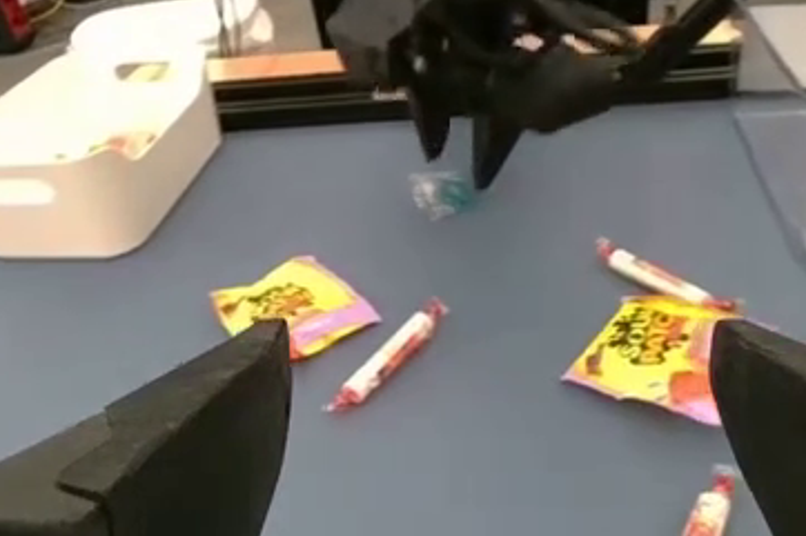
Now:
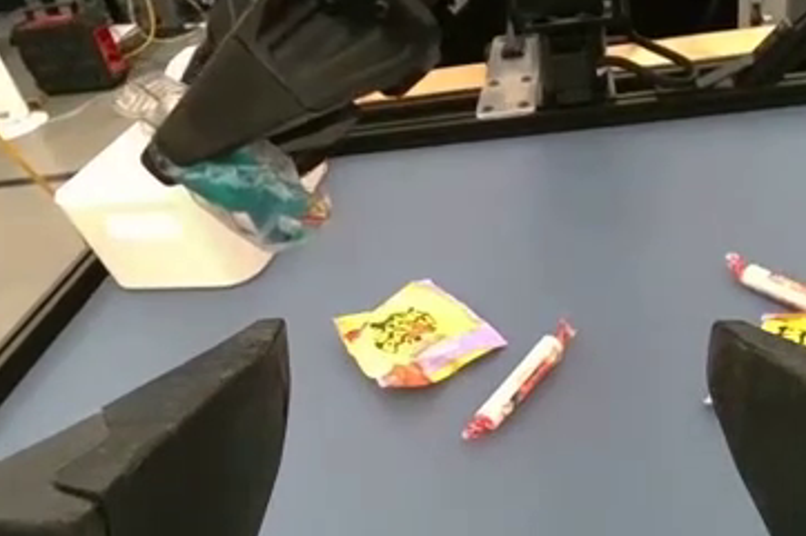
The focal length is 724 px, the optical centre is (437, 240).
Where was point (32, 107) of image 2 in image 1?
out of view
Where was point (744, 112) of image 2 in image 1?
[629, 105]
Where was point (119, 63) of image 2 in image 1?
[24, 27]
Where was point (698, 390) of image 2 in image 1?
[558, 367]
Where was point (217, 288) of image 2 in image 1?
[95, 259]
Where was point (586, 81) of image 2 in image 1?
[482, 67]
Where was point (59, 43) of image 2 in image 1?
out of view
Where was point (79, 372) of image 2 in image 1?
out of view
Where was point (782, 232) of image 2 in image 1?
[651, 220]
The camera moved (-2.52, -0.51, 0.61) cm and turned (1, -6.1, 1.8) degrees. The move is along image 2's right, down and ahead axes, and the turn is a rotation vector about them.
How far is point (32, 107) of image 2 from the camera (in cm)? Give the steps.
In image 1: out of view, so can't triangulate
Estimated depth ≈ 370.5 cm
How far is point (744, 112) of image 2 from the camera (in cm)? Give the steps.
In image 1: (629, 105)
Lens distortion: small
With the camera's turn undone = (629, 105) rotated by (-1, 6.1, -1.8) degrees = (709, 106)
Shift in x = 709 − 744 = -35 px
Pixels from centre = 709 − 437 = 272 px
Depth = (focal length × move right − pixels from centre × move ahead) ÷ shift = (724 × (-2.52) − 272 × 0.61) ÷ (-35) = (-1824.48 − 165.92) ÷ (-35) = -1990.4 ÷ (-35) = 56.9 cm
